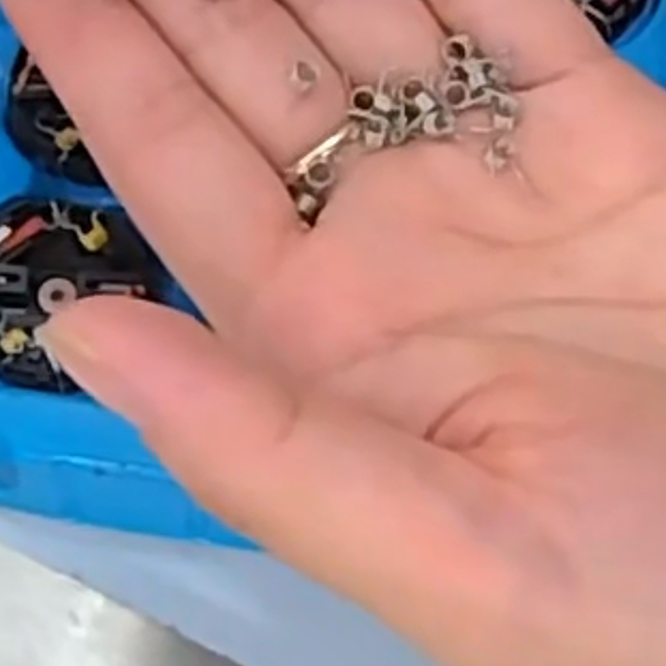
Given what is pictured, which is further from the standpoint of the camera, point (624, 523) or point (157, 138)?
point (157, 138)

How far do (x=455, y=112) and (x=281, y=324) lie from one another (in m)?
0.041

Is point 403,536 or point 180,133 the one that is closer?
point 403,536

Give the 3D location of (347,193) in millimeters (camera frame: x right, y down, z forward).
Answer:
(2, -19, 177)

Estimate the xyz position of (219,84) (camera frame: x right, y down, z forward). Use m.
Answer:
(-0.016, -0.035, 0.180)

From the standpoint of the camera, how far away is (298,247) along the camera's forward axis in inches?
6.82

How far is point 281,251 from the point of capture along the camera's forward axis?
0.173m

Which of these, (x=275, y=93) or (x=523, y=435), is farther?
(x=275, y=93)

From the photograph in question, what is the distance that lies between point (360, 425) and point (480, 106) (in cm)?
5.8

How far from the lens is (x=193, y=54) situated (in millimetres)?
179

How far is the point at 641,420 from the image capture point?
0.155 meters

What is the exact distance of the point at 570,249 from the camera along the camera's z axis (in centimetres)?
18.0

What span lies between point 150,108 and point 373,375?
0.159ft

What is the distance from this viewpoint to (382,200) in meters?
0.176

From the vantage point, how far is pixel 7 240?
0.212 meters

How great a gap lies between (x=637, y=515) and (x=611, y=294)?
0.042m

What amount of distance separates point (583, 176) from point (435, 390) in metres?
0.042

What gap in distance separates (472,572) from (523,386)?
2.6cm

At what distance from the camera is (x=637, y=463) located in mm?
149

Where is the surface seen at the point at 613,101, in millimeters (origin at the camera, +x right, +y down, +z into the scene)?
(39, -33, 184)

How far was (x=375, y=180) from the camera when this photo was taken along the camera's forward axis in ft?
0.584
